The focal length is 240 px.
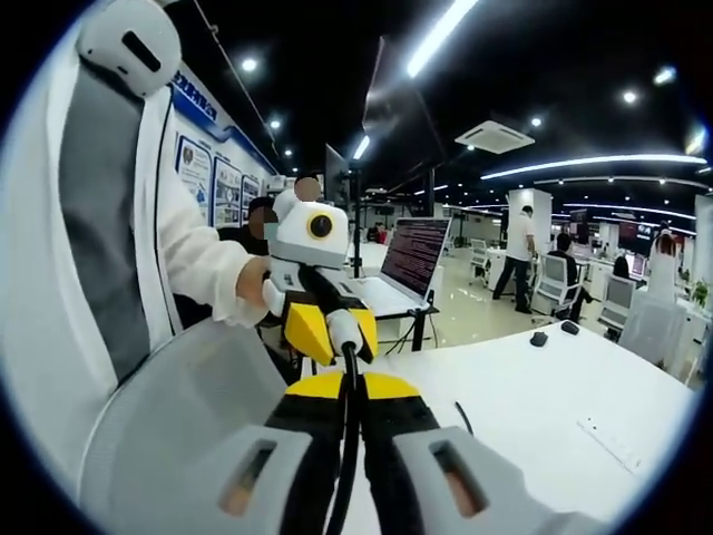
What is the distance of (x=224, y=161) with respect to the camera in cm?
224.9

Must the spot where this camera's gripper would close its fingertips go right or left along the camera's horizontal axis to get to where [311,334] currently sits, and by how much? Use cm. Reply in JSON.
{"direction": "left", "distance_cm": 3.2}

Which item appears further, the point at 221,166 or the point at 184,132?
the point at 221,166

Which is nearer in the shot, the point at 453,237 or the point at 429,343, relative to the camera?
the point at 429,343

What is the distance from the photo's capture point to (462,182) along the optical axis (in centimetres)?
476.4

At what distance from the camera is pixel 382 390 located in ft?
0.293

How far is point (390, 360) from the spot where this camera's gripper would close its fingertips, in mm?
528

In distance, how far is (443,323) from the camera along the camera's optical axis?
8.522ft

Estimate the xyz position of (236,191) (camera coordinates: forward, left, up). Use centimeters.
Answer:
(273.3, 160.2, 104.7)

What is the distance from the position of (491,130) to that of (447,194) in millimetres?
2938

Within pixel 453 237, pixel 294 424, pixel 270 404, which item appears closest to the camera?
pixel 294 424

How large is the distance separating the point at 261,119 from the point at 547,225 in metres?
6.420

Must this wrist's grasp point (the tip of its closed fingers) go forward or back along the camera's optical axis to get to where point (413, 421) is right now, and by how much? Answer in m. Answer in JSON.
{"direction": "back", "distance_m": 0.061}

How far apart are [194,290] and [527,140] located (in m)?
3.655

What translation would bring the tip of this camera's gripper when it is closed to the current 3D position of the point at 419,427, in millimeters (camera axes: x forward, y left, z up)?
(-65, -16, 12)

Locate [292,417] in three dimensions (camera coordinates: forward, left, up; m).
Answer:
(0.067, 0.022, -0.051)

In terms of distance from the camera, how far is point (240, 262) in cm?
28.1

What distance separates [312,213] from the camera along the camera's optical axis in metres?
0.223

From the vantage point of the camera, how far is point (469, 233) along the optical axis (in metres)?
5.248

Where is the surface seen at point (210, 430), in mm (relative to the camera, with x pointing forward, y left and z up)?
(206, 191, -210)

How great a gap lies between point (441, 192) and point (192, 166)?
507.8 centimetres

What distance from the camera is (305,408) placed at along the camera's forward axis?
0.074m

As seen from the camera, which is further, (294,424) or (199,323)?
(199,323)

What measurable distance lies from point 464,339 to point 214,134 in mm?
3432

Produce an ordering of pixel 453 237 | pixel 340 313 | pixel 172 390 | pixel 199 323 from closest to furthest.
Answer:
1. pixel 340 313
2. pixel 172 390
3. pixel 199 323
4. pixel 453 237

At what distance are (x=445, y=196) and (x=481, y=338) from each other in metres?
3.969

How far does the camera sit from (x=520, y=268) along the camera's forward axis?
9.497 ft
